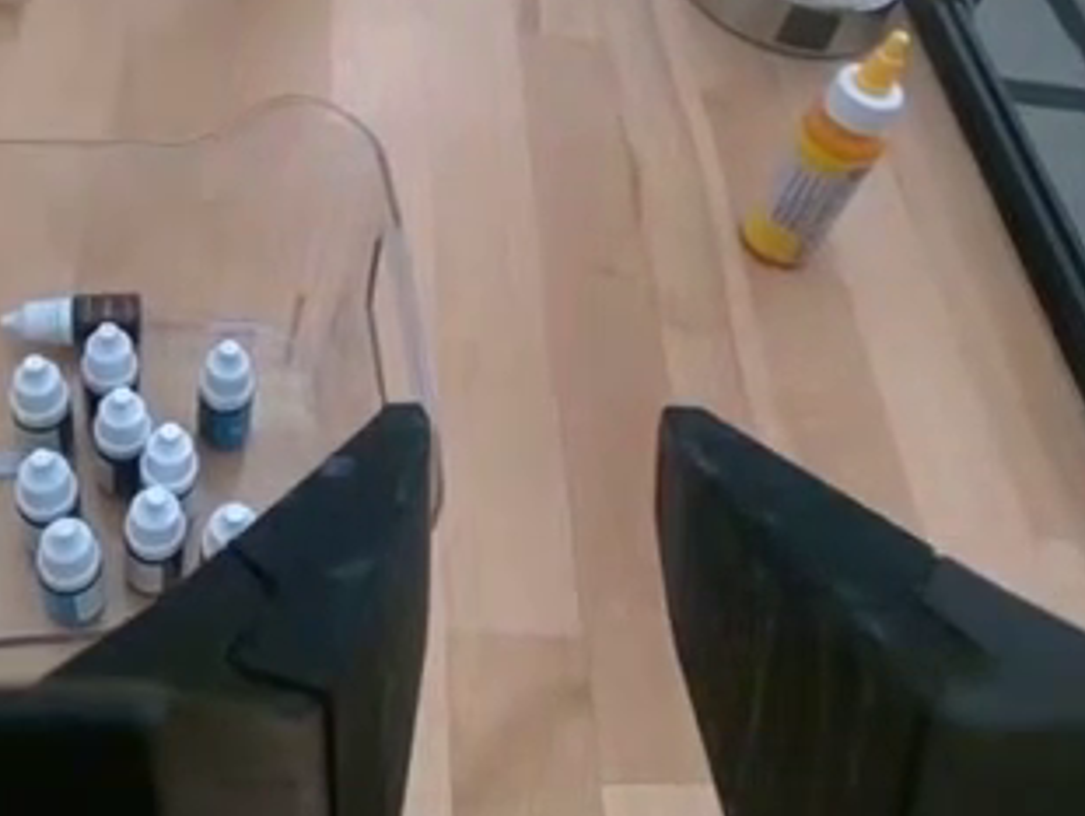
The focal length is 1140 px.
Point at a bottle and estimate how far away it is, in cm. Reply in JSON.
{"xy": [838, 138], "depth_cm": 45.7}
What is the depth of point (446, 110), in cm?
53.1
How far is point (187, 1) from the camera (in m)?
0.547
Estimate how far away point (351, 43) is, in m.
0.551
